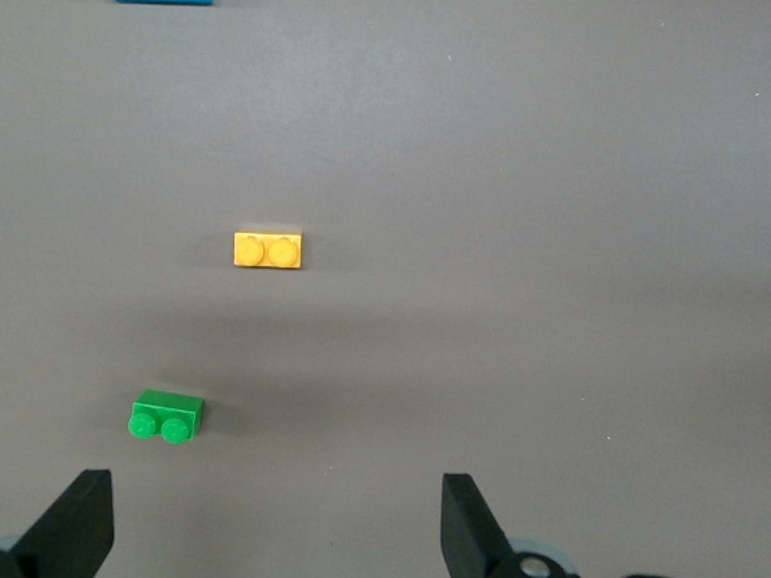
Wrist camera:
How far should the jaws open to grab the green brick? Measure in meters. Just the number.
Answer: 0.064
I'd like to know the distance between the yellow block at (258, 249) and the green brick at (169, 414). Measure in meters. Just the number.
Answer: 0.183
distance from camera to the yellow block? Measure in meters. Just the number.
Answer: 0.523
